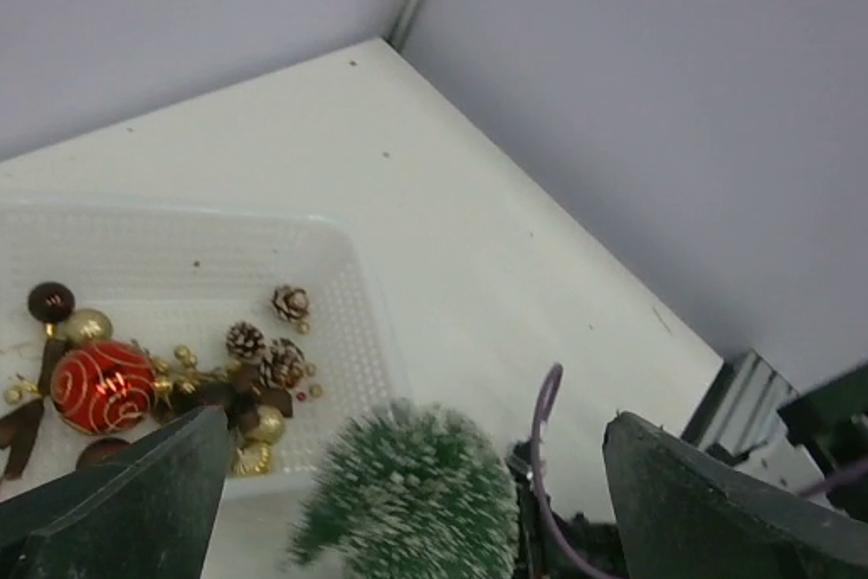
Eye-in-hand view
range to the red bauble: 49 centimeters.
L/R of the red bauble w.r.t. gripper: Left.
